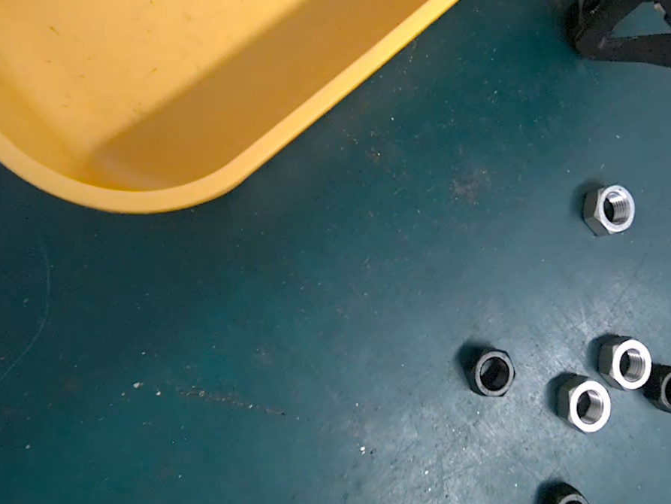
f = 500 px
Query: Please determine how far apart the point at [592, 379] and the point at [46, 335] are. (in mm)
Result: 246 mm
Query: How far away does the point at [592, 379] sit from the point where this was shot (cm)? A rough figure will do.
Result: 24 cm
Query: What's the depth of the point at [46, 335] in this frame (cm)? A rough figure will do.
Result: 22 cm
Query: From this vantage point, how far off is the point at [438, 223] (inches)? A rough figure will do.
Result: 10 in
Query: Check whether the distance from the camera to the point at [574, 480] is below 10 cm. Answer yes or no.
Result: no
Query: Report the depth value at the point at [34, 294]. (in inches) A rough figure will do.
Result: 9 in
